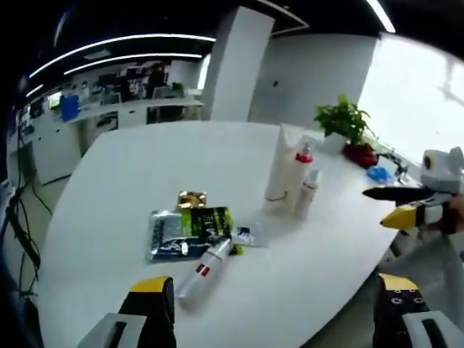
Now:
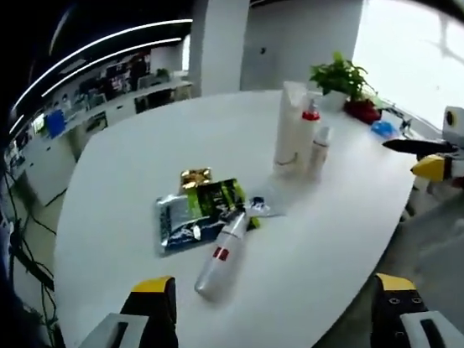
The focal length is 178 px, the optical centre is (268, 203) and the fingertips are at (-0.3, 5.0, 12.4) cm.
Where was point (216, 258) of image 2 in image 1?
[198, 273]
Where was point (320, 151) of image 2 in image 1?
[307, 192]
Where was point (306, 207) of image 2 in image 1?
[289, 242]
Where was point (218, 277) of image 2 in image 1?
[198, 289]
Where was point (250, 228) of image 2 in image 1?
[232, 253]
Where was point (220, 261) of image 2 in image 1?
[201, 276]
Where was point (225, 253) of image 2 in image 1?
[207, 270]
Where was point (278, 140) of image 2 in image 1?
[271, 178]
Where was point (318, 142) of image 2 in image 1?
[307, 183]
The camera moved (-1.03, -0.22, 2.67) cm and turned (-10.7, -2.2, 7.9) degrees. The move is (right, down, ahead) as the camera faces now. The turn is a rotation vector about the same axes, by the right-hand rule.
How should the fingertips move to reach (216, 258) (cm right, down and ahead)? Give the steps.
Same point in image 1: (198, 273)
Lens distortion: too large to triangulate
Depth by eye: about 18.6 cm
Right of the camera: about -5.9 cm
Down from the camera: about 6.2 cm
From the fingertips = (right, down, depth) - fingertips = (-5.9, 6.2, 18.6) - (-0.3, 5.0, 12.4) = (-5.6, 1.2, 6.2) cm
Between the fingers? no
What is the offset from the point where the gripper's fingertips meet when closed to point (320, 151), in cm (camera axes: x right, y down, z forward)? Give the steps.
Same point in image 1: (307, 192)
Lens distortion: small
Without the rotation = (307, 192) rotated by (10.7, 2.2, -7.9) degrees = (311, 152)
Parallax in x = 311 - 320 = -9 px, too small to triangulate
Depth by eye: about 31.0 cm
Right of the camera: about 9.5 cm
Down from the camera: about -9.6 cm
From the fingertips = (right, down, depth) - fingertips = (9.5, -9.6, 31.0) - (-0.3, 5.0, 12.4) = (9.8, -14.6, 18.6) cm
Between the fingers? no
